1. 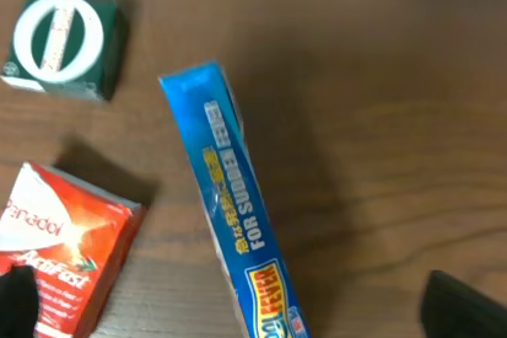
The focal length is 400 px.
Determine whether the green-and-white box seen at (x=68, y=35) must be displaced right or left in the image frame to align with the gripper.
Right

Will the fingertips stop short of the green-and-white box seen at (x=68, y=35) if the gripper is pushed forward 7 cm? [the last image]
Yes

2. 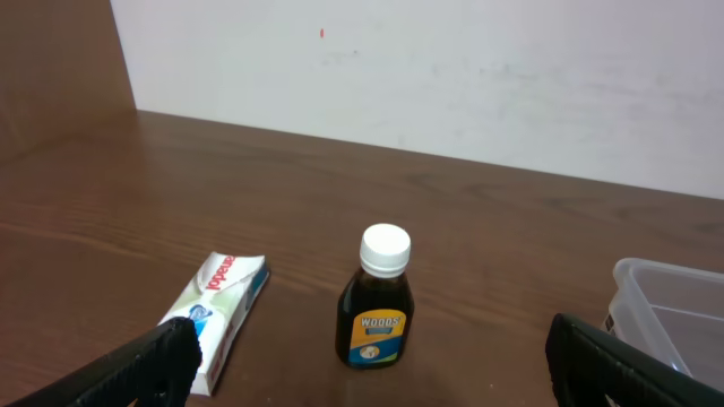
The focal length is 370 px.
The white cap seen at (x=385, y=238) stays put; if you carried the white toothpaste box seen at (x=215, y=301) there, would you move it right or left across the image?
Right

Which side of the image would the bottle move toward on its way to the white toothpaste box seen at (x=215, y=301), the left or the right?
Left

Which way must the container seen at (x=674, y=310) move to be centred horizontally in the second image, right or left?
Left

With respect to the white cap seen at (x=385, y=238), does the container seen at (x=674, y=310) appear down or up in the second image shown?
Down

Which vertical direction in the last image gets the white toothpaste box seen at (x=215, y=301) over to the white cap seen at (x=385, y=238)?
Up

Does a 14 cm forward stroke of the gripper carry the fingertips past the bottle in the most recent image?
Yes

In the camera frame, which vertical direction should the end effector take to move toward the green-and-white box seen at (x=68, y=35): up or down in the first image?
Up

